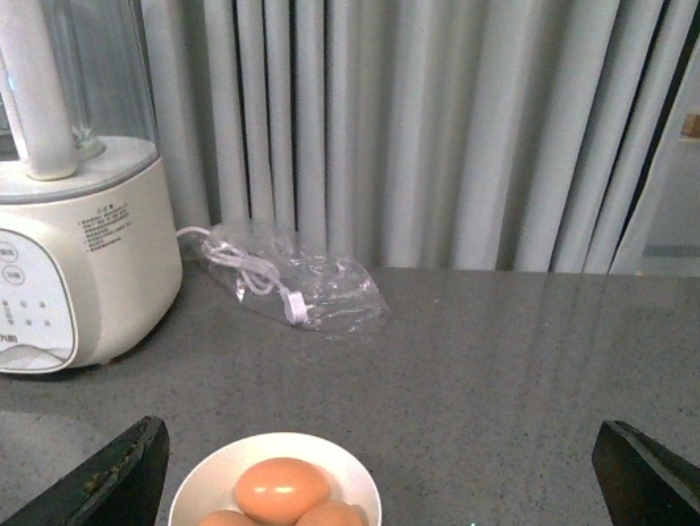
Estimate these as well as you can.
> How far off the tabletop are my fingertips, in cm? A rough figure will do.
The tips are 22 cm up.
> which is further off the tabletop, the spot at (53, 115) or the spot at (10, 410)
It's the spot at (53, 115).
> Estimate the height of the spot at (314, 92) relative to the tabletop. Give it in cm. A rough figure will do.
Its height is 21 cm.
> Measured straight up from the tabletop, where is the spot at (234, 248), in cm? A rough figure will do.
Its height is 3 cm.
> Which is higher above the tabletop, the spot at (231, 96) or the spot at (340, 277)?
The spot at (231, 96) is higher.
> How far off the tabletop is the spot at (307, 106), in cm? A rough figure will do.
It's 20 cm up.
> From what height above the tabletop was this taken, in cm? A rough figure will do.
The camera is at 29 cm.
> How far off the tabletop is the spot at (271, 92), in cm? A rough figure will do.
It's 21 cm up.
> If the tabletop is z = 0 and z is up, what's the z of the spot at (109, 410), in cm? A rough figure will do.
It's 0 cm up.
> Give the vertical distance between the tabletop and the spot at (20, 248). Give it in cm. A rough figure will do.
It's 14 cm up.
